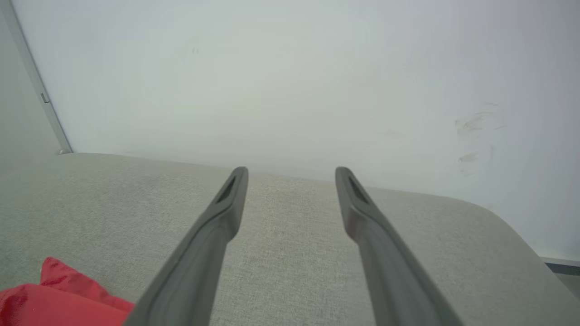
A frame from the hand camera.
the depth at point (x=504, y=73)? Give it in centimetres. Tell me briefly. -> Relative to the camera, point (x=504, y=73) sits at a depth of 48.4 cm.
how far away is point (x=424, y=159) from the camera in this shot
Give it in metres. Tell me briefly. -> The distance from the camera to point (x=424, y=159) is 0.611 m.
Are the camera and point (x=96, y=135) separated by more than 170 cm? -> no
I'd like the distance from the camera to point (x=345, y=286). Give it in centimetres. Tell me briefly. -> Relative to the camera, point (x=345, y=286) sits at a depth of 26.1 cm.
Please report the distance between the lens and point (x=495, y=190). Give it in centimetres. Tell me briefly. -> The range from the camera to point (x=495, y=190) is 60.9 cm.
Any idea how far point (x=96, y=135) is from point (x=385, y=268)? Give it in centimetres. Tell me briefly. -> A string stretched from point (x=96, y=135) to point (x=385, y=268) would measure 109.6 cm.
